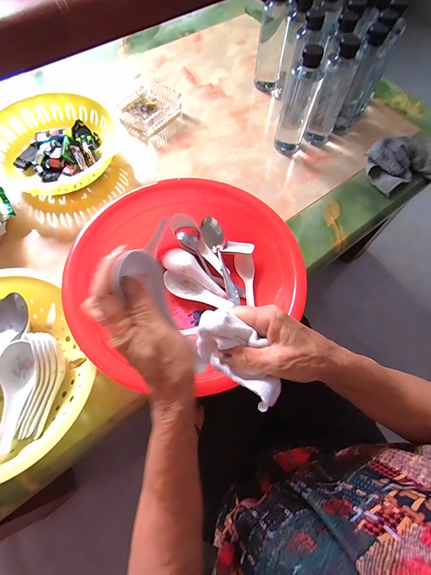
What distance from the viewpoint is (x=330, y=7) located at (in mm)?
555

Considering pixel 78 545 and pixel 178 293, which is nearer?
pixel 178 293

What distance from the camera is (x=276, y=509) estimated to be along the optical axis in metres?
0.29

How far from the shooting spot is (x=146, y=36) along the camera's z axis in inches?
29.93

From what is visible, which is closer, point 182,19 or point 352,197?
point 352,197

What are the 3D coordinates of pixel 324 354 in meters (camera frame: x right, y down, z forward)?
(0.098, 0.060, 0.266)

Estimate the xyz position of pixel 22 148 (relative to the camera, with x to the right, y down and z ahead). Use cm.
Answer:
(-37.0, -26.6, 56.6)

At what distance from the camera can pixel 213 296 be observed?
0.44 meters

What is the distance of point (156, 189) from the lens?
0.44 metres

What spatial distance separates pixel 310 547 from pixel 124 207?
0.42 meters

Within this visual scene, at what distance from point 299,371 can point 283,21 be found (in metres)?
0.66

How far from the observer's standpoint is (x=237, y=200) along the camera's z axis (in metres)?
0.44

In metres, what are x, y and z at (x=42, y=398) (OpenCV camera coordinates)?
(-0.219, 0.140, 0.373)

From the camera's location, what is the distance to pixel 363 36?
1.700 feet

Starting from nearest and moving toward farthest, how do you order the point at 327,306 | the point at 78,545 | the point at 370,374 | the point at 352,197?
the point at 370,374
the point at 352,197
the point at 78,545
the point at 327,306

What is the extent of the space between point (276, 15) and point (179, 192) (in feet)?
1.40

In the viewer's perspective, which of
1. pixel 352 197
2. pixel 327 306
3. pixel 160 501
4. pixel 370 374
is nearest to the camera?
pixel 160 501

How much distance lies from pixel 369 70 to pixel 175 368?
0.62m

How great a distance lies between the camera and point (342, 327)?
4.164 ft

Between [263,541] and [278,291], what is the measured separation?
0.893ft

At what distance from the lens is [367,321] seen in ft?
4.02

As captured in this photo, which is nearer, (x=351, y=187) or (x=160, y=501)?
(x=160, y=501)

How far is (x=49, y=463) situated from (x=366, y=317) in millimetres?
1196
